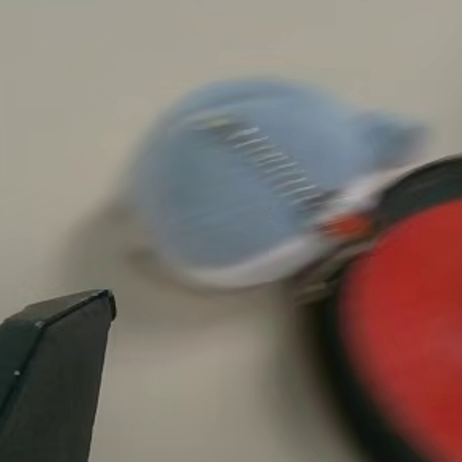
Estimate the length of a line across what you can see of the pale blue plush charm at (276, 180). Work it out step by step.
Physical span ≈ 7.2 cm
Edges: (189, 96), (328, 229)
Span in the image = √((328 - 189)² + (229 - 96)²) = 192 px
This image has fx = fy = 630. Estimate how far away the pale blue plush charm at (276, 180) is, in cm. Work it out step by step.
Distance from the camera = focal length × physical span / span in the image = 630 × 7.2 / 192 = 23.6 cm
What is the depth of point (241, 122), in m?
0.227
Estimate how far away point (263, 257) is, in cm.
21.9
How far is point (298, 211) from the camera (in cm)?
22.0
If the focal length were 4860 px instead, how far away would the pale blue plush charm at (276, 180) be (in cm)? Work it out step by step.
Distance from the camera = focal length × physical span / span in the image = 4860 × 7.2 / 192 = 182.2 cm
